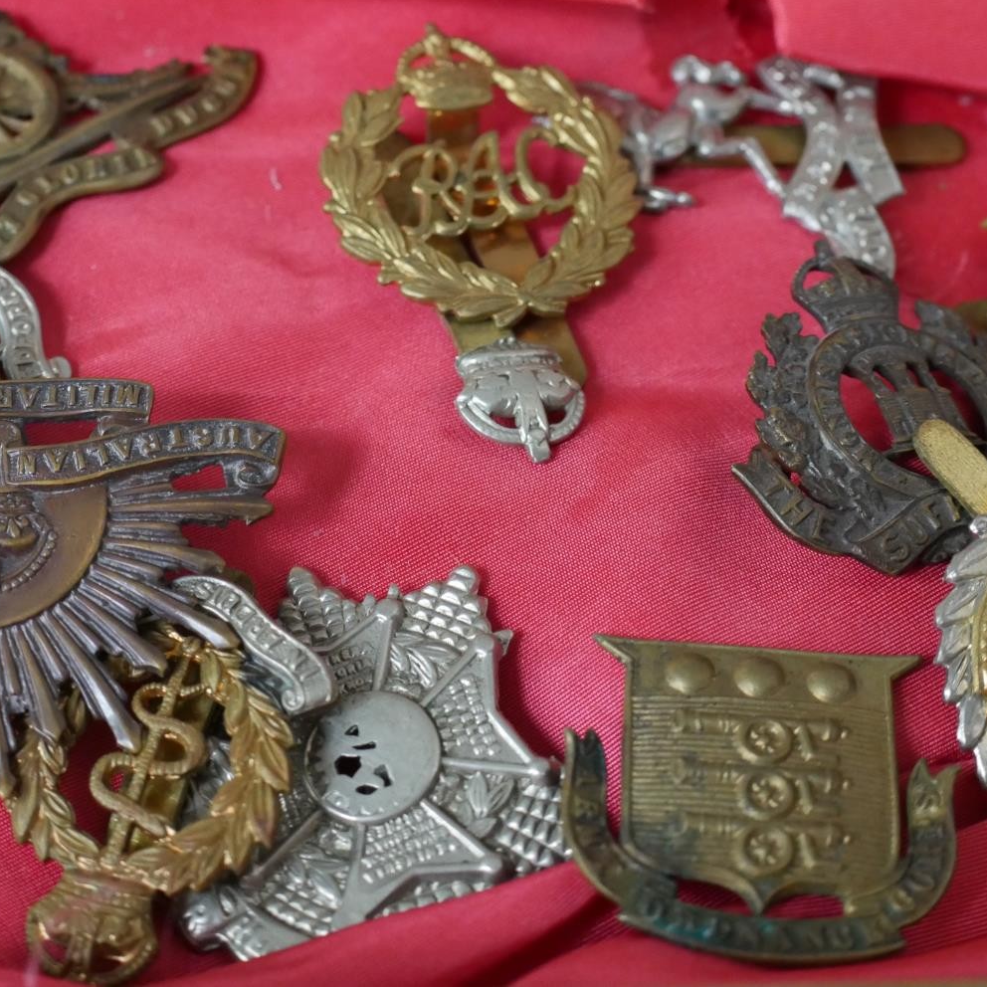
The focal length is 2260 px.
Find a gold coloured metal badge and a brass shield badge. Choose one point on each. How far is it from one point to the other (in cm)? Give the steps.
Gold coloured metal badge: at (487, 224), depth ≈ 27.3 cm
Brass shield badge: at (759, 801), depth ≈ 22.8 cm
Difference across the image ≈ 6.6 cm
Depth difference = 27.3 - 22.8 = 4.5 cm
Straight-line distance = √(difference across the image² + depth difference²) = √(6.6² + 4.5²) = 8.0 cm
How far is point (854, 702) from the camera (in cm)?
23.5
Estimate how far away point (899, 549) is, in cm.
24.3
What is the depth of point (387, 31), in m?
0.296
